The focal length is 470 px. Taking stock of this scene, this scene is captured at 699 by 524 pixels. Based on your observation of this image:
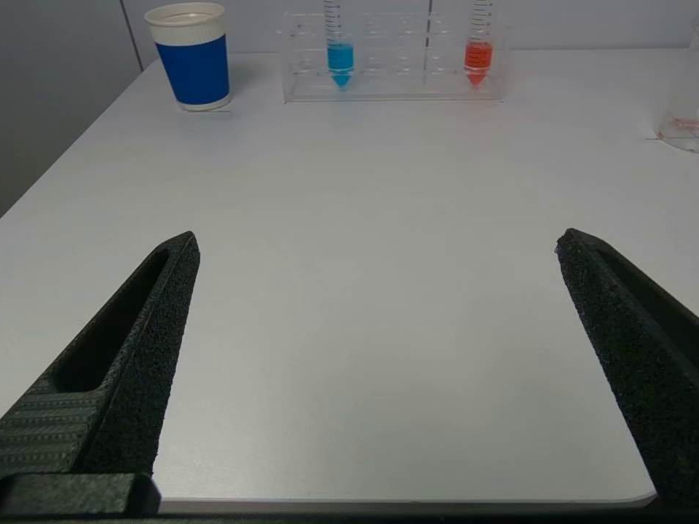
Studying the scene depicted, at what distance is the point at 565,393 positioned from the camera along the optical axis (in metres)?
0.241

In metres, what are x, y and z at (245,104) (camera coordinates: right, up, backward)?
(-0.116, 0.177, -0.524)

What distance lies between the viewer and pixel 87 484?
2.39 inches

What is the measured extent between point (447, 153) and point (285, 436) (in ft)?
0.969

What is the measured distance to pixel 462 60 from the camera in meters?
0.515

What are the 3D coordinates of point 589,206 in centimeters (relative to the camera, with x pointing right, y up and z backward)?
(18.5, 4.3, -36.2)

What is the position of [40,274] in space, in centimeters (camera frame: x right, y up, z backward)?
(-21.2, -0.8, -32.0)

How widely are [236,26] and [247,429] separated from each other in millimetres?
577

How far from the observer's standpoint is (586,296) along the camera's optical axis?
0.108m

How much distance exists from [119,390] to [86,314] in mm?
250

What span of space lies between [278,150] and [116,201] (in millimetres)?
148

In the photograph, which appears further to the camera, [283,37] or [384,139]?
[283,37]

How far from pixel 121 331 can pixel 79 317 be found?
0.238 meters

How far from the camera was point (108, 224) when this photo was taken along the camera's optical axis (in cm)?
36.0

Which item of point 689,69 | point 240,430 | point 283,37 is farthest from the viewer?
point 283,37

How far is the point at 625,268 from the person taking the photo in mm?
101

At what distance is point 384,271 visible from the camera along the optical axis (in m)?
0.313

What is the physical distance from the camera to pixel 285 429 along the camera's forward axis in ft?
0.756

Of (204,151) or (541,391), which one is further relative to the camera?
(204,151)

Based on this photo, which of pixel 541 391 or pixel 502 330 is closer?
pixel 541 391

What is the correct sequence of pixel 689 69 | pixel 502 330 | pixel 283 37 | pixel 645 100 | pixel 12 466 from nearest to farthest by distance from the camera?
pixel 12 466 → pixel 502 330 → pixel 689 69 → pixel 645 100 → pixel 283 37

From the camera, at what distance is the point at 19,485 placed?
6.0cm

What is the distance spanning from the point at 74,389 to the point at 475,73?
1.711 feet
